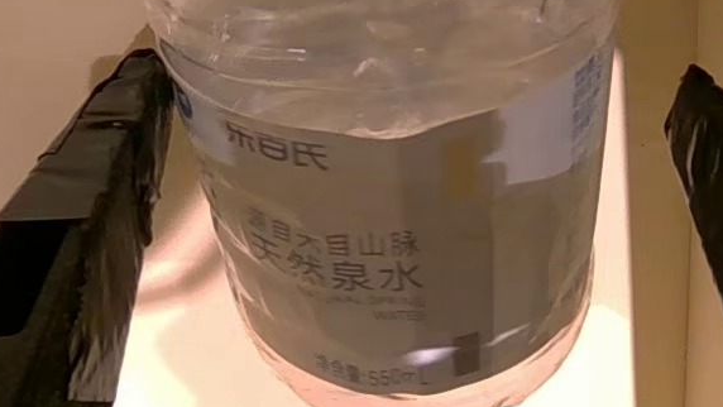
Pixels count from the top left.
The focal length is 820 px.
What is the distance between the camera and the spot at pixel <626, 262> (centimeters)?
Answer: 22
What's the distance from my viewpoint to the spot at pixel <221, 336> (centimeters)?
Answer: 24
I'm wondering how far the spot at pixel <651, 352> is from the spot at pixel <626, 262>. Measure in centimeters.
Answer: 5
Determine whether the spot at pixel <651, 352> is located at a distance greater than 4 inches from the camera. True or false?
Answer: True.
